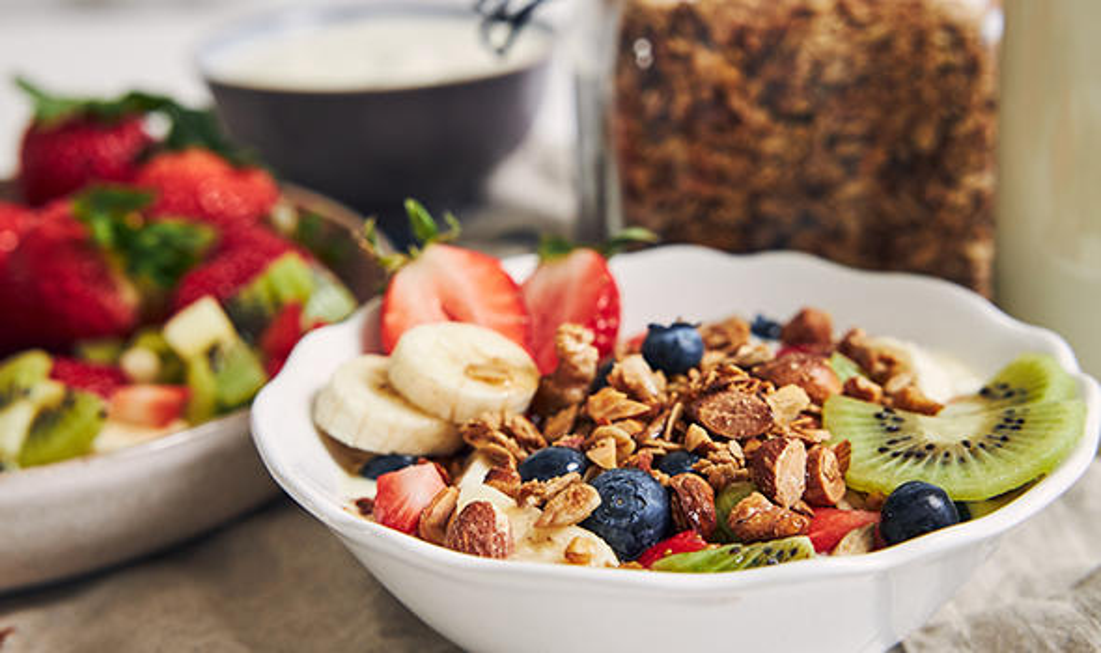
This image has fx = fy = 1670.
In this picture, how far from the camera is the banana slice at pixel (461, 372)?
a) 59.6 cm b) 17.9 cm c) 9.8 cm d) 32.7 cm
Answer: d
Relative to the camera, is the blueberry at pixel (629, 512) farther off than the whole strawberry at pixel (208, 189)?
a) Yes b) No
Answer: b
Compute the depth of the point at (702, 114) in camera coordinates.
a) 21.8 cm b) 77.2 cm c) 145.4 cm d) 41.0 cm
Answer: d
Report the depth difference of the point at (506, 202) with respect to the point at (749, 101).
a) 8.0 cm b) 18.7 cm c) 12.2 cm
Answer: c
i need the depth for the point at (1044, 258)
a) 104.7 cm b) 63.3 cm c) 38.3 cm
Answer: c
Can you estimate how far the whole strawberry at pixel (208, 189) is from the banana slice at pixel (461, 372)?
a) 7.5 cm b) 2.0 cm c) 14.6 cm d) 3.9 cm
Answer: c
